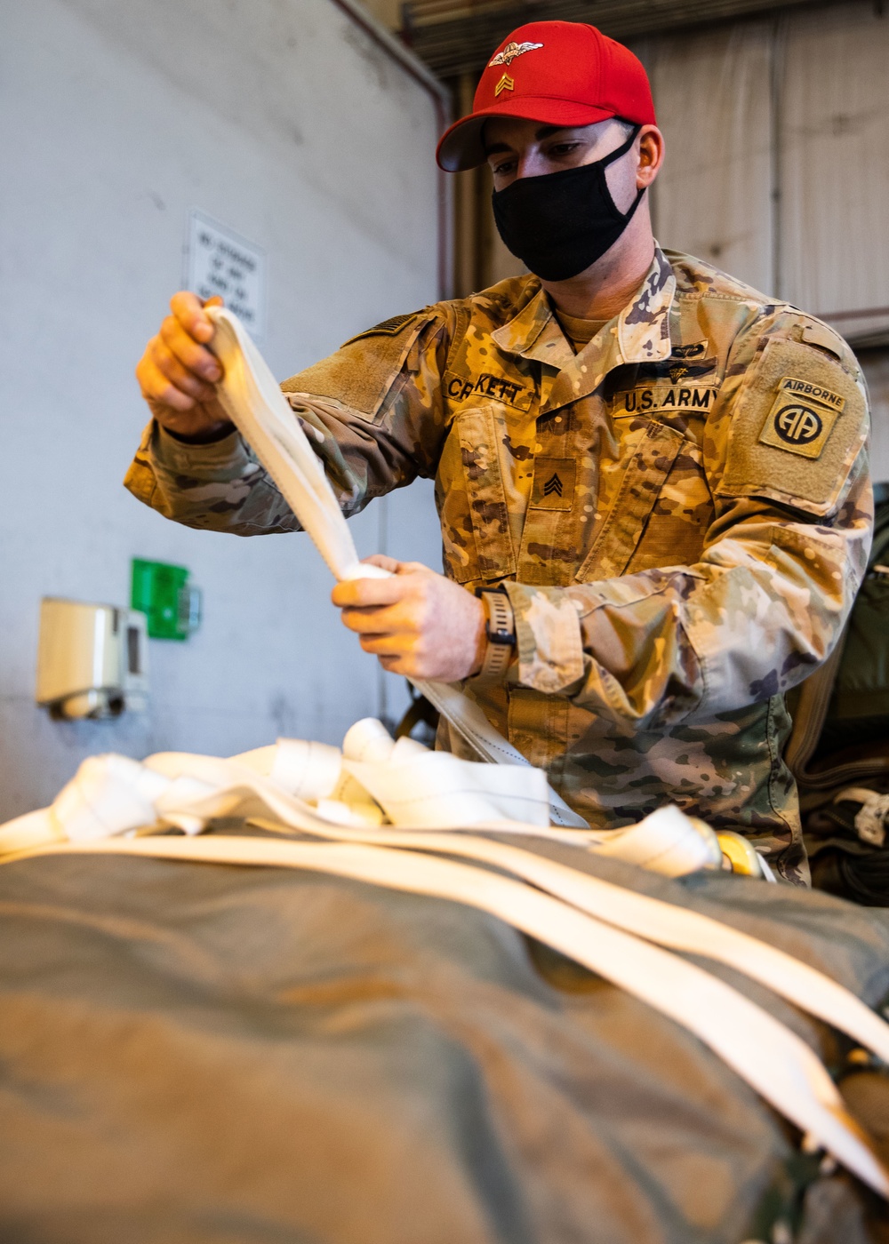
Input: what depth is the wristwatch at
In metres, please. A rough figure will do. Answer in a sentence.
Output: Judging by eye, the wristwatch is 1.5 m from the camera.
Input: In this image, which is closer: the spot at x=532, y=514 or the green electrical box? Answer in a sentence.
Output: Between the spot at x=532, y=514 and the green electrical box, the one closer to the camera is the spot at x=532, y=514.
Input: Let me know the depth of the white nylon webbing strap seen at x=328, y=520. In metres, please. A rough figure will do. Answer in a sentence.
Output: The white nylon webbing strap seen at x=328, y=520 appears at a camera distance of 1.5 m.
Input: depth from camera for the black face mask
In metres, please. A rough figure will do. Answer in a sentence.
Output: Judging by eye, the black face mask is 1.8 m from the camera.
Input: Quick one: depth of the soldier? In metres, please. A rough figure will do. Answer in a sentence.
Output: The camera sees the soldier at a depth of 1.8 m.
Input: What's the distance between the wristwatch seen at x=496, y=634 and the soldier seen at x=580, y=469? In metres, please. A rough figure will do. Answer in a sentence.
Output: Going straight from the wristwatch seen at x=496, y=634 to the soldier seen at x=580, y=469 covers 0.4 m.
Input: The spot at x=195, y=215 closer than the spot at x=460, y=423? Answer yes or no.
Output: No.
